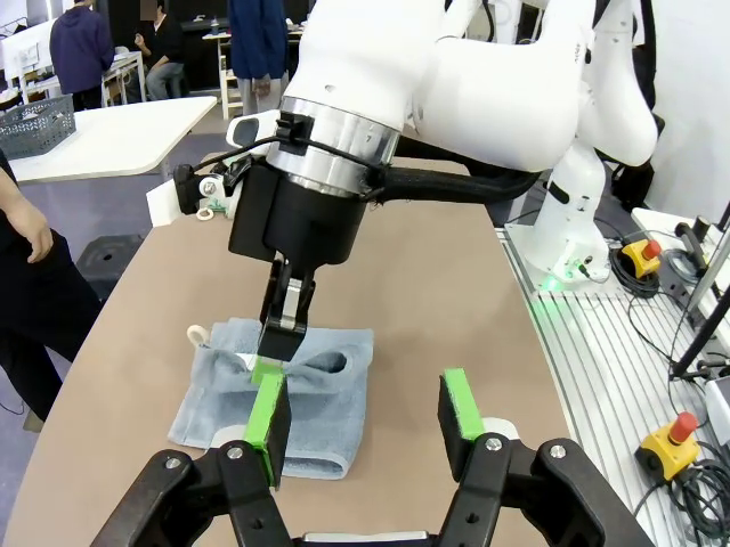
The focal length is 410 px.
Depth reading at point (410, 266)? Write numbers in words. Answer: Twenty-four inches
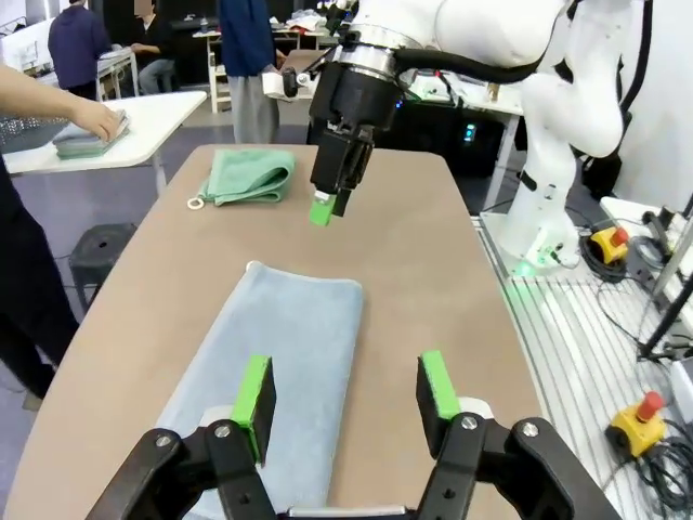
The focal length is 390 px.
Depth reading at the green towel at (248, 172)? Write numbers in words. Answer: Twenty-nine inches
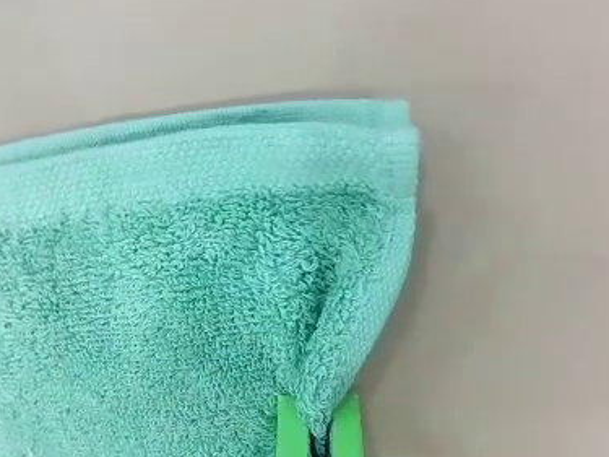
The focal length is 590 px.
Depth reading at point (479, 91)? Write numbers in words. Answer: Six inches
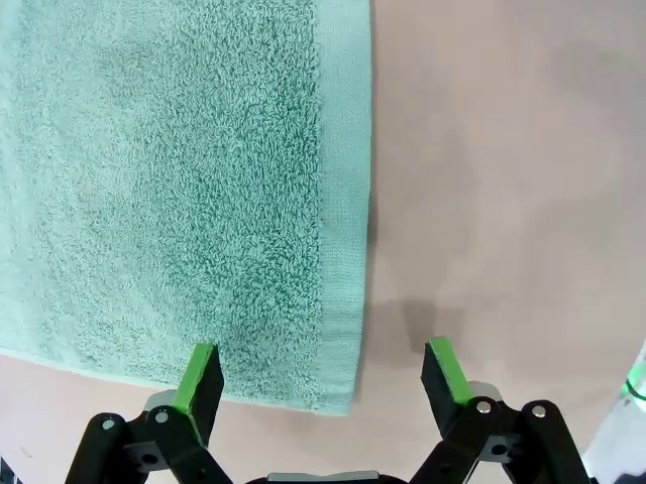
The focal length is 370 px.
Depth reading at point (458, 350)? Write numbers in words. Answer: Six inches
